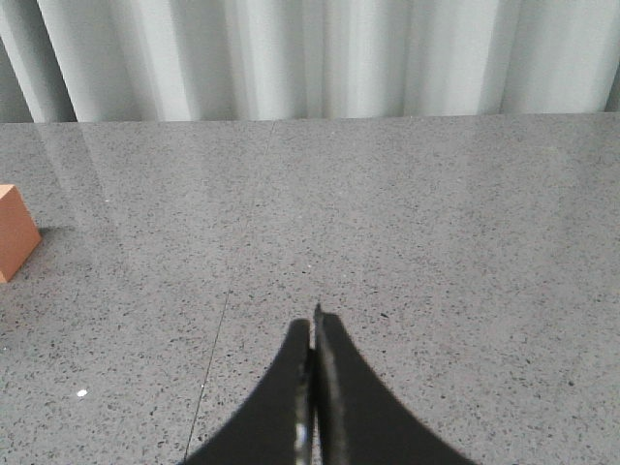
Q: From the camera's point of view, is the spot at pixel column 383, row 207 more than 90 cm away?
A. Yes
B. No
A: B
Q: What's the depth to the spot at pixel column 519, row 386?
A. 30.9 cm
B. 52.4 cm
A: A
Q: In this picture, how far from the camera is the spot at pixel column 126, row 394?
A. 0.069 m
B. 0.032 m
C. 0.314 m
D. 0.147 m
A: C
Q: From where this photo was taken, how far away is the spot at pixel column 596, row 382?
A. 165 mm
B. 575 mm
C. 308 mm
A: C
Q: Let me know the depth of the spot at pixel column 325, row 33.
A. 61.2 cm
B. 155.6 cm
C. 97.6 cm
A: A
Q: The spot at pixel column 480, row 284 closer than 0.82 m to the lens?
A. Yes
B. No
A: A
